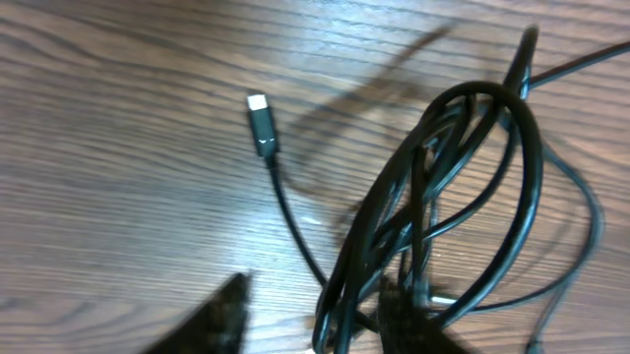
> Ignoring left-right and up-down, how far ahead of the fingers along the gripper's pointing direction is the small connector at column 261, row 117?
0.084 m
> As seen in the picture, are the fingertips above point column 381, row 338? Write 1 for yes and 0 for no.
1
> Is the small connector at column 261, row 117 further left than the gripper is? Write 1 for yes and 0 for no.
1
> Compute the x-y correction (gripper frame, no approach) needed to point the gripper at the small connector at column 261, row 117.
left by 0.026 m, up by 0.030 m
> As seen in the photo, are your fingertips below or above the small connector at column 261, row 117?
below
